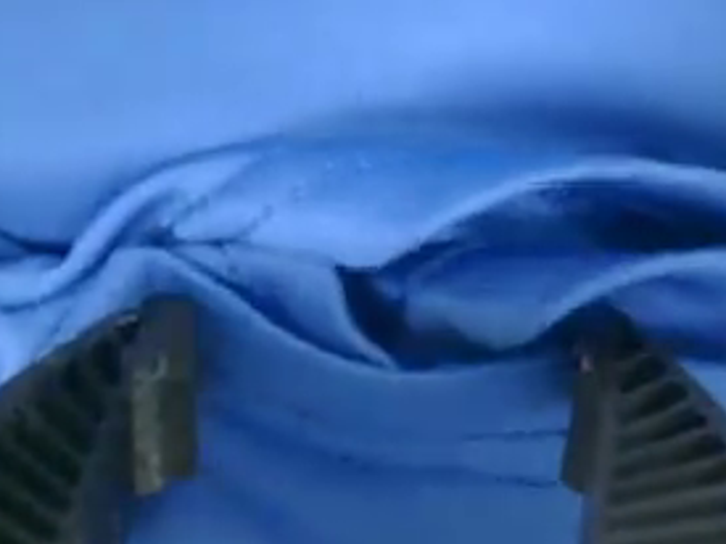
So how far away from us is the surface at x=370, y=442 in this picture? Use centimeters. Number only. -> 12.6
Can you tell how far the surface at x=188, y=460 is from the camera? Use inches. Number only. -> 4.7
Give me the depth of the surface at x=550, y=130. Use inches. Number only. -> 4.8
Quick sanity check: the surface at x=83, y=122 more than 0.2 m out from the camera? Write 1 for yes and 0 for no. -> 0
